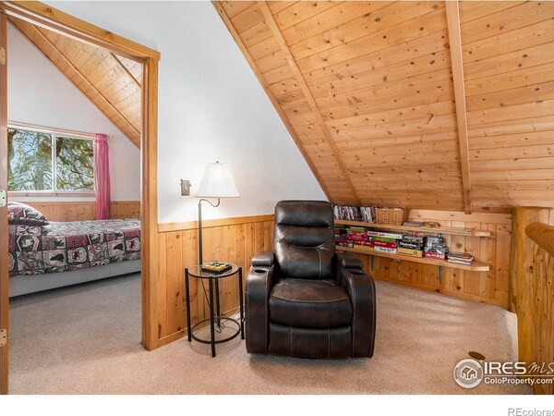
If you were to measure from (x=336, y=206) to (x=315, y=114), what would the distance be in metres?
1.43

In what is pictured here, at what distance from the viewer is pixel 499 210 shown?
9.37 ft

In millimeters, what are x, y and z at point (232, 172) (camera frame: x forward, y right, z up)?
(2695, -437, 344)

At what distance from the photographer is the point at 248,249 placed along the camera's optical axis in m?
2.90

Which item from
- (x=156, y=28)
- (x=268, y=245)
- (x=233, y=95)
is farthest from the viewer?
(x=268, y=245)

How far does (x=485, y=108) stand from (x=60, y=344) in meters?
3.62

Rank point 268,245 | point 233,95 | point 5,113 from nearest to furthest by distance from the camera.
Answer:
1. point 5,113
2. point 233,95
3. point 268,245

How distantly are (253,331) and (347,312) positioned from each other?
0.63 m

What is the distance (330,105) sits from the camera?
105 inches

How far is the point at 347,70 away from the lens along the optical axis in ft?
7.67

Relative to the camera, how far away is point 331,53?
2286 millimetres

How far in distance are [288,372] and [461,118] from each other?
222 cm

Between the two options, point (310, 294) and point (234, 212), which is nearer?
point (310, 294)

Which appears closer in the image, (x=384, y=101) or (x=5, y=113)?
(x=5, y=113)

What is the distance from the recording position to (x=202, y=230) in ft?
7.92

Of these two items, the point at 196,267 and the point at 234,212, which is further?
the point at 234,212

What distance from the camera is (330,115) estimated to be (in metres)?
2.74

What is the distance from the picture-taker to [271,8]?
222cm

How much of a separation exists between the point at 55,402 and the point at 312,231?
199 cm

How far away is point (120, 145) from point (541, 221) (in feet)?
20.1

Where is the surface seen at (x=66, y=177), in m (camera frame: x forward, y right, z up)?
(4.77, -3.67, 0.52)

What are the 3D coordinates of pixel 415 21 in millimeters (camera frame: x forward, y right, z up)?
(1891, 932, 1250)

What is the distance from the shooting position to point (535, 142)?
2.13 metres
